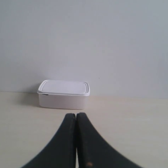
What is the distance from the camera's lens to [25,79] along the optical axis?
0.72 meters

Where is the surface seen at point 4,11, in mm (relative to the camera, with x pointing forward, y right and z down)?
(611, -288, -260)

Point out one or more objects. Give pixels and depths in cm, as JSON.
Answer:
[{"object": "wall", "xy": [73, 41], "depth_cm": 66.4}, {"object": "white container", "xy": [64, 94], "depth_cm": 60.0}]

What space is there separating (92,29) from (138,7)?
0.569ft

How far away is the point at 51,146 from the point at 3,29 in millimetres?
669

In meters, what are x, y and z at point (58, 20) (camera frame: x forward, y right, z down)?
(0.630, -0.093, -0.234)

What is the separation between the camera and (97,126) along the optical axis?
545 mm

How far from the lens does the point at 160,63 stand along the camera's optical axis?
71.3cm

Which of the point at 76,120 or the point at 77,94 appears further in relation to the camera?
the point at 77,94

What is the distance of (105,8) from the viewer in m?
0.62

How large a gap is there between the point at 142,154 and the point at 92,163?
0.44 m

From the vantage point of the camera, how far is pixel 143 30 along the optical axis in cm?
65.8

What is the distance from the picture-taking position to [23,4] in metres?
0.60

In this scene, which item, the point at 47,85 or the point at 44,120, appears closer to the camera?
the point at 44,120

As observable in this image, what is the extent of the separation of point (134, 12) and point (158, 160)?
0.48 m

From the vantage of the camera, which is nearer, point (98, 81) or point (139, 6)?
point (139, 6)

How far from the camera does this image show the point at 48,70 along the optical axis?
0.71 m

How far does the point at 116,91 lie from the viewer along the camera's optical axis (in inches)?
29.83
